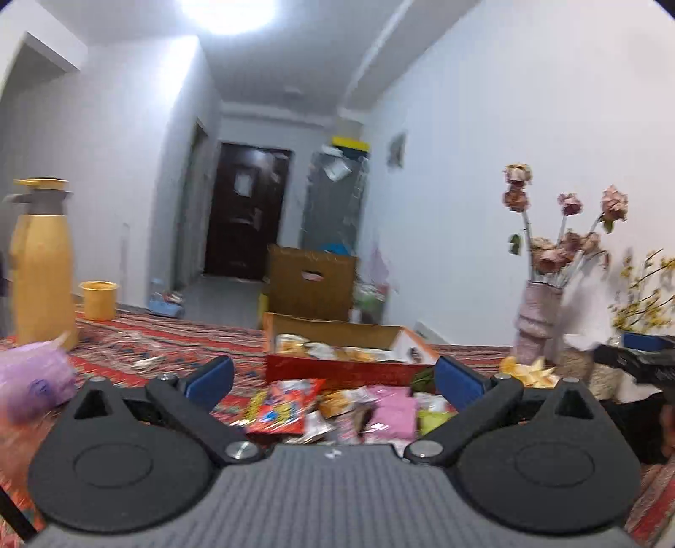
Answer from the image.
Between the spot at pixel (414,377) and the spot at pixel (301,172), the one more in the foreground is the spot at pixel (414,377).
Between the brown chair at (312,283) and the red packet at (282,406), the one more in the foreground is the red packet.
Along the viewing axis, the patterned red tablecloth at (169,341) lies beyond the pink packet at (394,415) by 16.9 cm.
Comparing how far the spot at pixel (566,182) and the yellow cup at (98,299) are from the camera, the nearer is the yellow cup at (98,299).
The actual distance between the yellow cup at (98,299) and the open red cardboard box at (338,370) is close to 57.3 cm.
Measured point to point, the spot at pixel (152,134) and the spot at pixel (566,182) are 297.4 cm apart.
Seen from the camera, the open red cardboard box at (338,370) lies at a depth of 50.8 cm.
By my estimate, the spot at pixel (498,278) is 115.3 cm from the camera.
